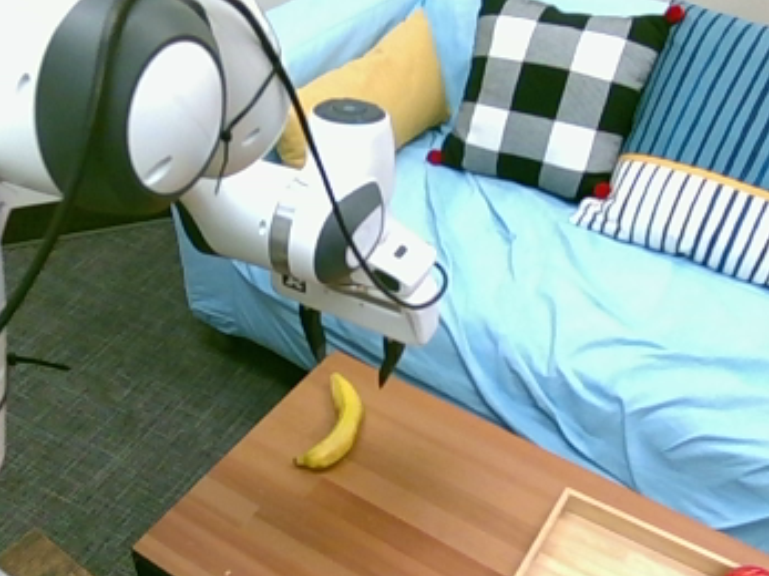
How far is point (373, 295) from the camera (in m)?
0.977
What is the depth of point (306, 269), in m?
0.822
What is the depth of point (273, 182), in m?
0.827
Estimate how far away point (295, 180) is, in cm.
82.8
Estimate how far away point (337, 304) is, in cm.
101.5
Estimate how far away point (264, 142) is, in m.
0.611
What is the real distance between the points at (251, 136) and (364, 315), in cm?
42.5
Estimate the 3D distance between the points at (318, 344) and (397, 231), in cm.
20.3
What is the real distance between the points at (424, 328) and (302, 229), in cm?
21.9
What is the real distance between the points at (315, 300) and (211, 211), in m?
0.231
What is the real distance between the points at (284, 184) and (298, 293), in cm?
22.7
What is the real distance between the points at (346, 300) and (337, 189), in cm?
20.5
